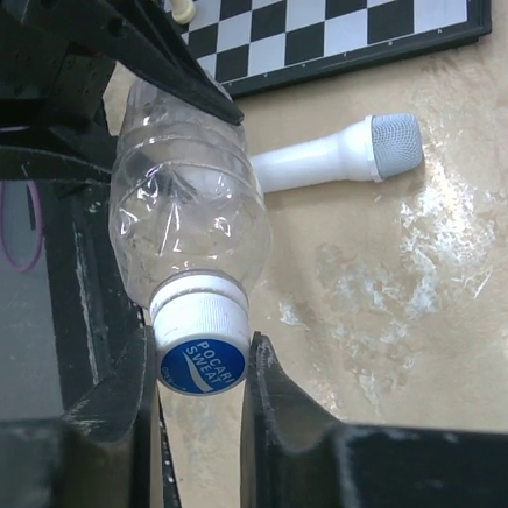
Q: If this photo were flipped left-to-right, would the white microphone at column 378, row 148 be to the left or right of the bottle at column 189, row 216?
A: left
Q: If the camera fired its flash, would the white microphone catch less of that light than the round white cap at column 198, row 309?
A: yes
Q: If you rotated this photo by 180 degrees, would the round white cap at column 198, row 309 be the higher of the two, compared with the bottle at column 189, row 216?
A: yes
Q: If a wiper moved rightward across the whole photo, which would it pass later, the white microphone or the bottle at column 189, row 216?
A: the white microphone
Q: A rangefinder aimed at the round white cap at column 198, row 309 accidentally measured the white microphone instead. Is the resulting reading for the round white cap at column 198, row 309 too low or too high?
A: too high
